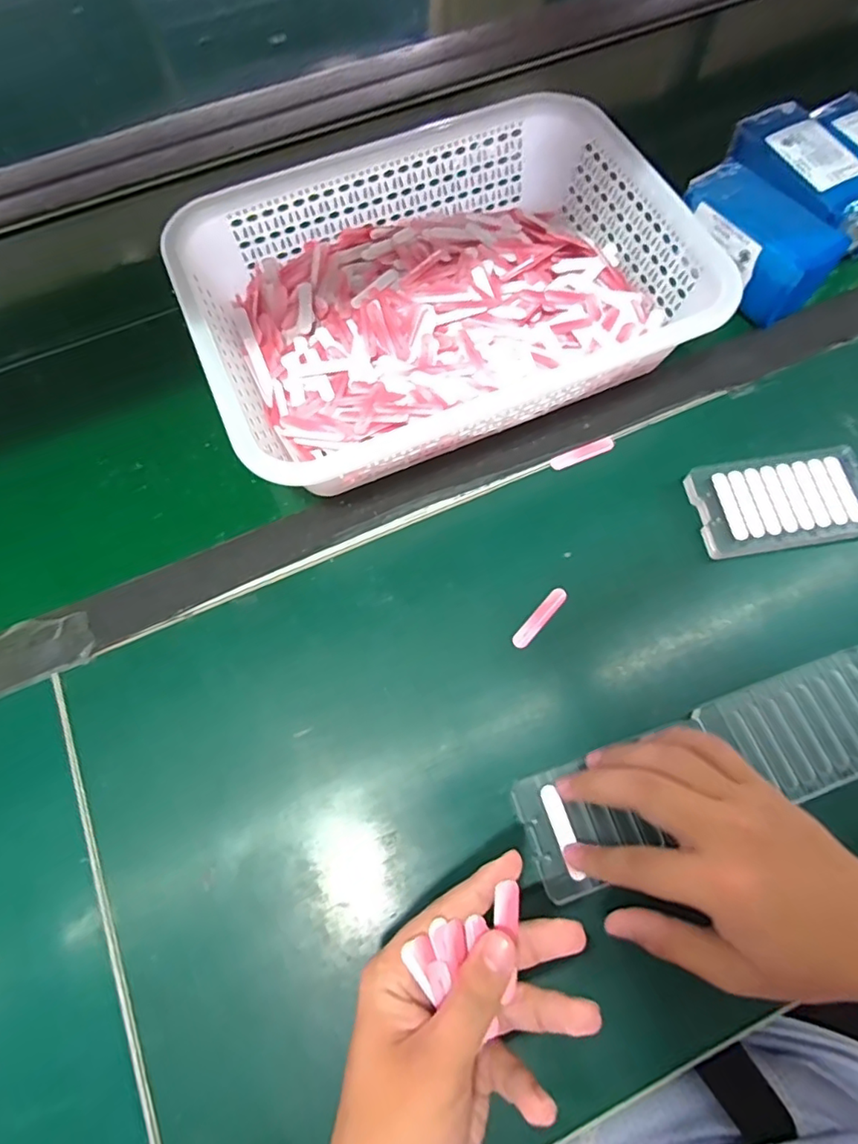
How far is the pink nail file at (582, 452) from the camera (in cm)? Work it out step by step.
Endpoints: (549, 466), (614, 441)
Physical size ≈ 5.2 cm
Apparent size = √((614 - 549)² + (466 - 441)²) = 70 px
Focal length ≈ 560 px
Distance = focal length · physical size / apparent size = 560 · 5.2 / 70 = 41.6 cm
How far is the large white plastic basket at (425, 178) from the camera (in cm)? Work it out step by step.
Endpoints: (204, 376), (678, 196)
Physical size ≈ 39.2 cm
Apparent size = √((678 - 204)² + (376 - 196)²) = 507 px
Distance = focal length · physical size / apparent size = 560 · 39.2 / 507 = 43.3 cm
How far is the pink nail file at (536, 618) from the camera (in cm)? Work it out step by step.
Endpoints: (564, 589), (514, 648)
Physical size ≈ 5.2 cm
Apparent size = √((564 - 514)² + (648 - 589)²) = 77 px
Distance = focal length · physical size / apparent size = 560 · 5.2 / 77 = 37.8 cm
